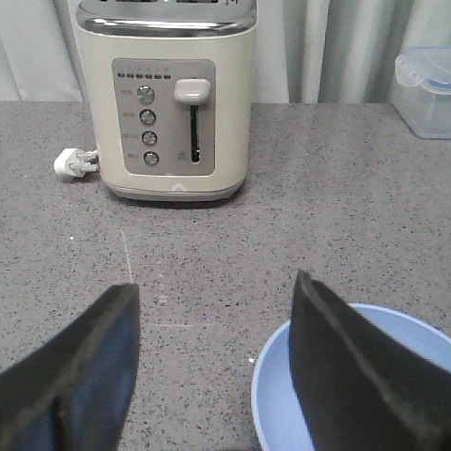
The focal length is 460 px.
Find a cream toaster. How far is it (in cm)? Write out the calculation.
Pixel: (171, 104)
Edge pixels: (86, 93), (251, 104)
Size in the image = sqrt((251 - 86)**2 + (104 - 93)**2) = 165 px
Real size ~ 14.5 cm
Distance from the camera = focal length * real size / size in the image = 460 * 14.5 / 165 = 40.4 cm
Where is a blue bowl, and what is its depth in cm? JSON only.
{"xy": [274, 394], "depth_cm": 27.5}
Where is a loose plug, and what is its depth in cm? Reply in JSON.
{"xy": [72, 164], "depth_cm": 49.0}
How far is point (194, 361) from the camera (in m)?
0.328
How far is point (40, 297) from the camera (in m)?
0.375
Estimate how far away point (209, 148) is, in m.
0.418
